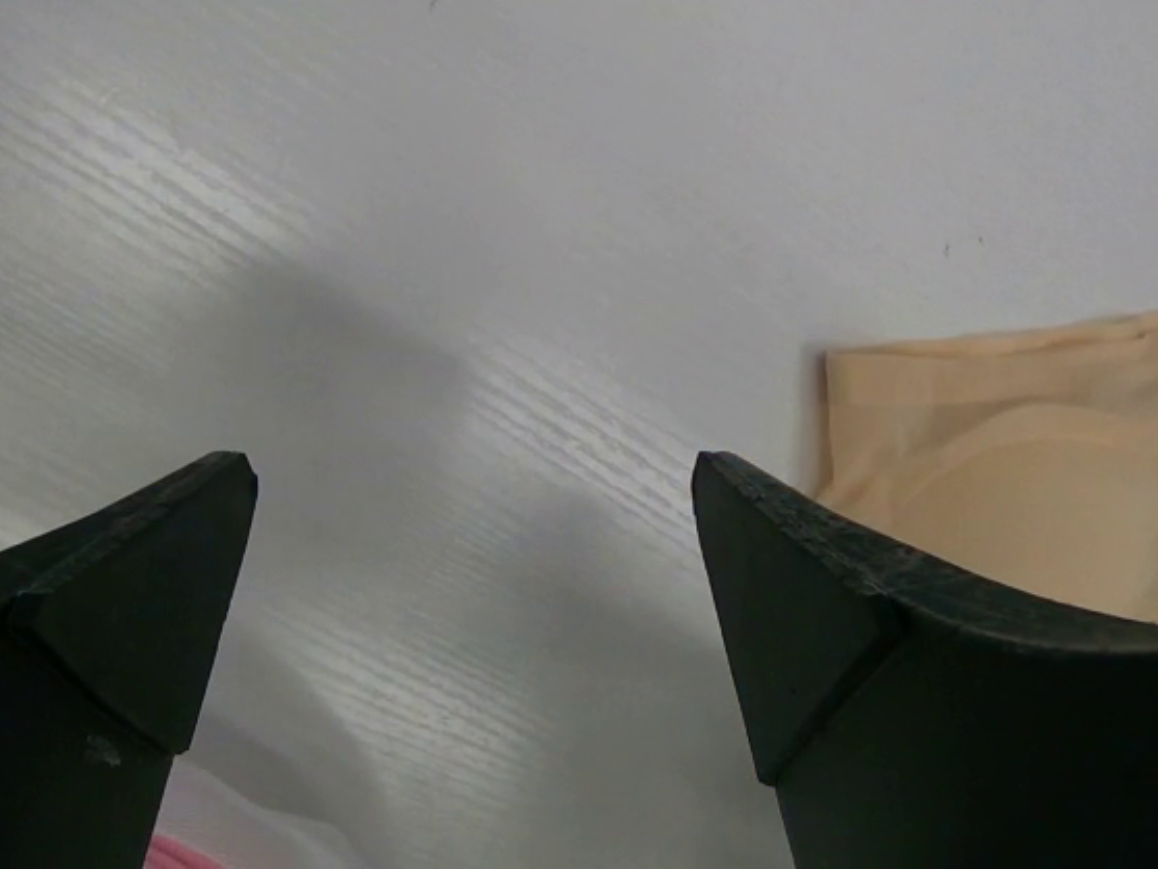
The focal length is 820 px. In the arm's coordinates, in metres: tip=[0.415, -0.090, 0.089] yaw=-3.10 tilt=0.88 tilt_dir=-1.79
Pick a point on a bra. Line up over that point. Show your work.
Bra: at (1017, 475)
Going straight down, the gripper lands at: (401, 428)
Offset right in the picture ~ 0.216 m
Offset up in the picture ~ -0.024 m
Picture right, in the arm's axes = (cos(yaw), sin(yaw)) = (cos(-3.10), sin(-3.10)) = (-0.999, -0.042)
Picture up, in the arm's axes = (-sin(yaw), cos(yaw)) = (0.042, -0.999)
Move = offset right * picture right + offset up * picture up = 0.216 * (-0.999, -0.042) + (-0.024) * (0.042, -0.999) = (-0.217, 0.015) m
Goal = tip + move = (0.415, -0.090) + (-0.217, 0.015) = (0.198, -0.075) m
Distance to move = sqrt((-0.217)**2 + 0.015**2) = 0.218 m
Already lined up (within 0.02 m)? 0.218 >= 0.02, so no
